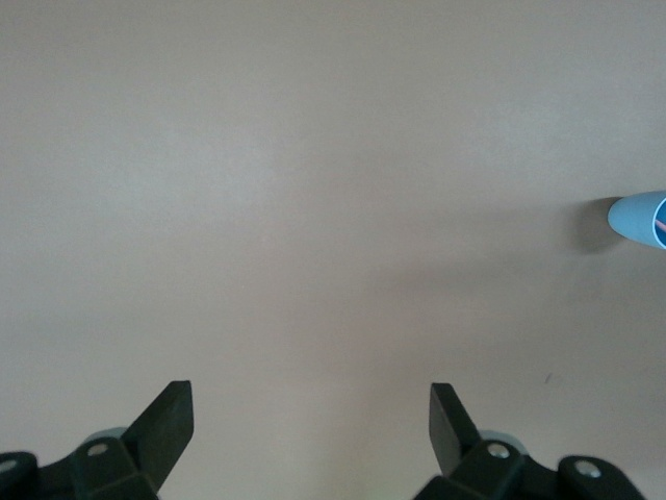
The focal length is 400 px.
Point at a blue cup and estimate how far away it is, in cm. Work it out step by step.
Position in the image: (637, 216)
Edge pixels: (636, 195), (636, 241)
Span in pixels = 241 - 195 = 46 px
Real span ≈ 6.2 cm
Distance from the camera = focal length × real span / span in pixels = 400 × 6.2 / 46 = 53.9 cm
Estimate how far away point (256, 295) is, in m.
0.614
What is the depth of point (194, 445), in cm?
65.6
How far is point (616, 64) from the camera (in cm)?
55.5
